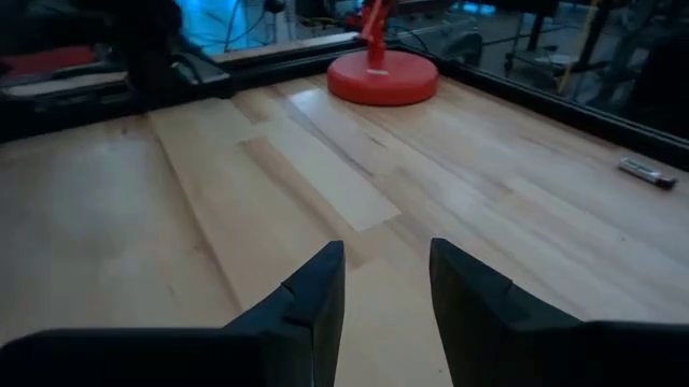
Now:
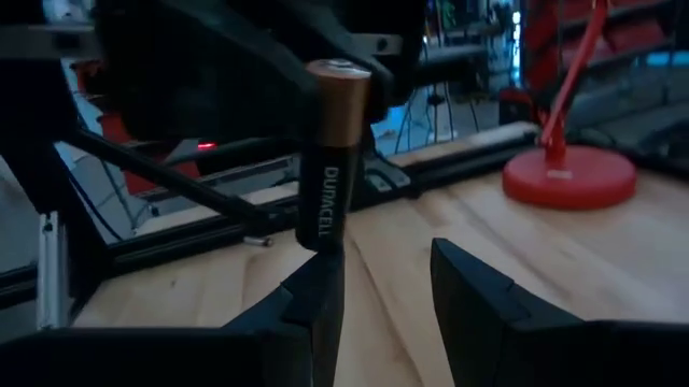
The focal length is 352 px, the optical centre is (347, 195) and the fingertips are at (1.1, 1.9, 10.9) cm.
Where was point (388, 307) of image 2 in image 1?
[191, 201]
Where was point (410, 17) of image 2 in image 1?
out of view
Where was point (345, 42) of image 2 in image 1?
out of view
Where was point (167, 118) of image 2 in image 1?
out of view
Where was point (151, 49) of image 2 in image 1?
out of view
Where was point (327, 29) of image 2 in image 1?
out of view
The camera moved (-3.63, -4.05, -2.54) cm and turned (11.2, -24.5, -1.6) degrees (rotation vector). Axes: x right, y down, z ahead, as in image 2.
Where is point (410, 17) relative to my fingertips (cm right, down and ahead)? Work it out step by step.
In image 1: out of view, so can't triangulate
Estimated depth: about 16.8 cm
Right of the camera = (x - centre x) * depth / focal length = (410 - 347) * 16.8 / 352 = 3.0 cm
Down from the camera = (y - centre y) * depth / focal length = (17 - 195) * 16.8 / 352 = -8.5 cm
Offset = (right, down, depth) - fingertips = (3.0, -8.5, 16.8) - (1.1, 1.9, 10.9) = (1.9, -10.4, 5.9) cm
Between the fingers? no
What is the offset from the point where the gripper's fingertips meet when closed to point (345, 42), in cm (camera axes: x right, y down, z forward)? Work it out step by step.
In image 1: out of view, so can't triangulate
Estimated depth: about 9.1 cm
Right of the camera = (x - centre x) * depth / focal length = (345 - 347) * 9.1 / 352 = -0.1 cm
Down from the camera = (y - centre y) * depth / focal length = (42 - 195) * 9.1 / 352 = -4.0 cm
Offset = (right, down, depth) - fingertips = (-0.1, -4.0, 9.1) - (1.1, 1.9, 10.9) = (-1.2, -5.9, -1.8) cm
Between the fingers? no
